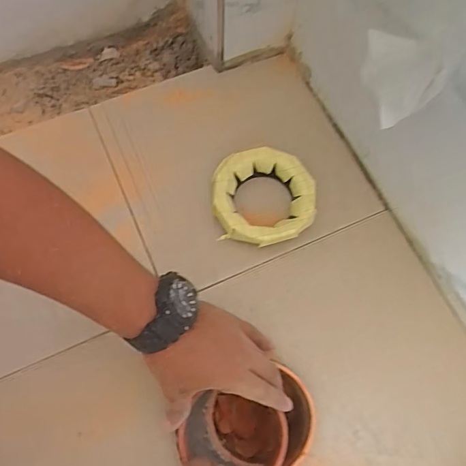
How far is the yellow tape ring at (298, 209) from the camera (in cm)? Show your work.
Edge pixels: (211, 196), (316, 196)
Real span ≈ 12.7 cm
Span in the image = 316 − 211 = 105 px
Focal length ≈ 430 px
Distance = focal length × real span / span in the image = 430 × 12.7 / 105 = 52.0 cm
